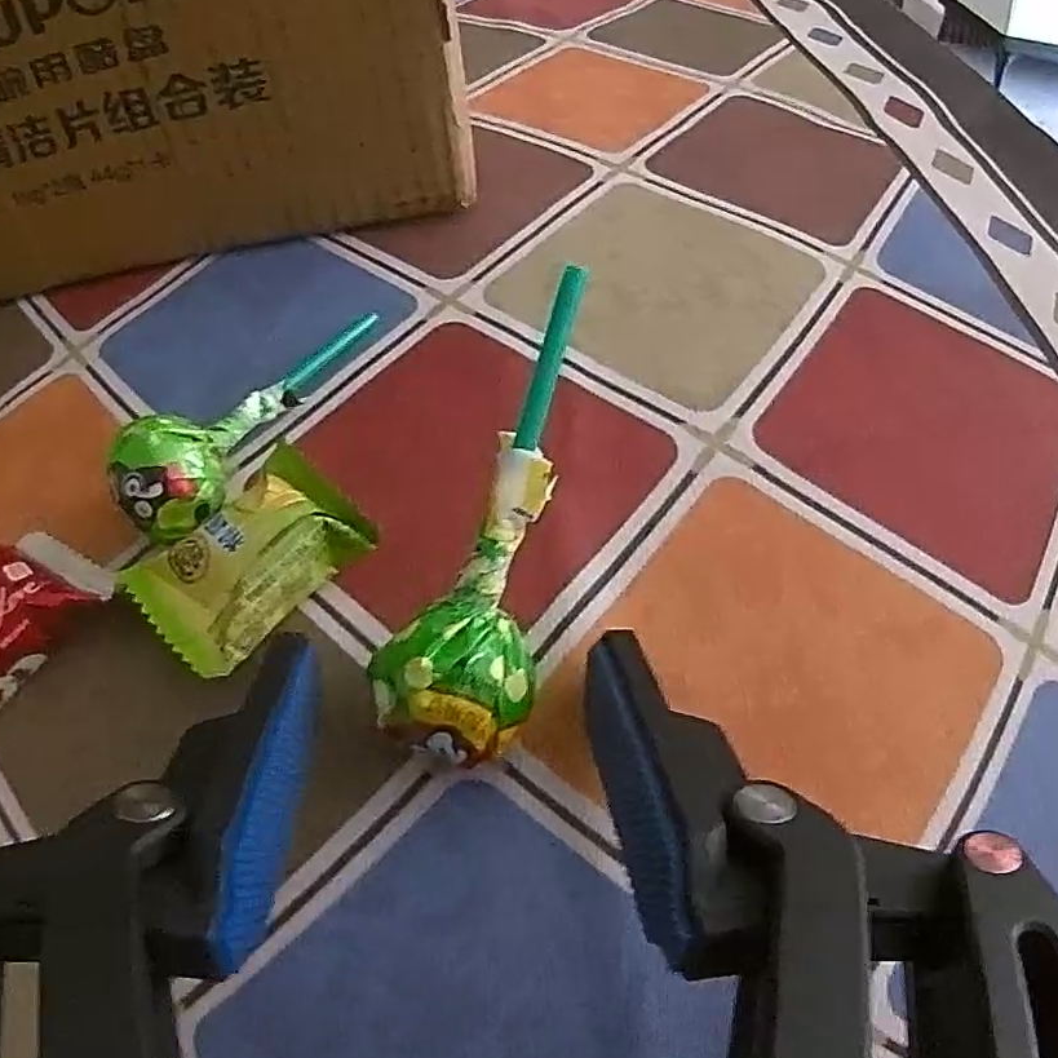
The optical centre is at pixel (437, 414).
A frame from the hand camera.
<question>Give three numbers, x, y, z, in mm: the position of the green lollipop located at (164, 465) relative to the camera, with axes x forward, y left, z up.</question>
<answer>141, 53, -5</answer>
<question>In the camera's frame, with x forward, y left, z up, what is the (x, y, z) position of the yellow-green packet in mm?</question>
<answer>133, 40, -26</answer>
